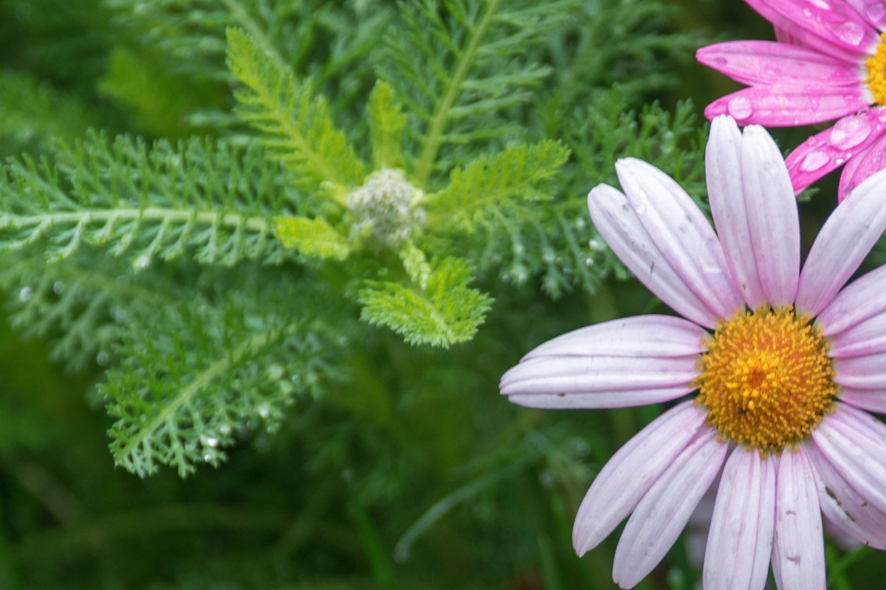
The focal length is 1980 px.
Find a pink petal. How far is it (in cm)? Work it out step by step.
Location: (599, 380)
Endpoints: (500, 384), (694, 376)
Size in pixels = sqrt((694 - 500)**2 + (384 - 376)**2) = 194 px
Real size ~ 2.1 cm
Depth = focal length * real size / size in pixels = 1980 * 2.1 / 194 = 21.4 cm
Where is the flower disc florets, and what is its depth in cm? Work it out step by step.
Location: (766, 378)
Endpoints: (755, 449), (779, 308)
Size in pixels = sqrt((779 - 755)**2 + (449 - 308)**2) = 143 px
Real size ~ 1.6 cm
Depth = focal length * real size / size in pixels = 1980 * 1.6 / 143 = 22.2 cm
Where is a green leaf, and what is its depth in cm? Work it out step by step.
Location: (291, 120)
Endpoints: (226, 33), (347, 193)
Size in pixels = sqrt((347 - 226)**2 + (193 - 33)**2) = 201 px
Real size ~ 2.5 cm
Depth = focal length * real size / size in pixels = 1980 * 2.5 / 201 = 24.6 cm
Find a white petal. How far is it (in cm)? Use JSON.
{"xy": [738, 543], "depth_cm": 21.8}
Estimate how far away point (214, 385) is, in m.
0.242
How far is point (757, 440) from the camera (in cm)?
22.2
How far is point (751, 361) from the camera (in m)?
0.220
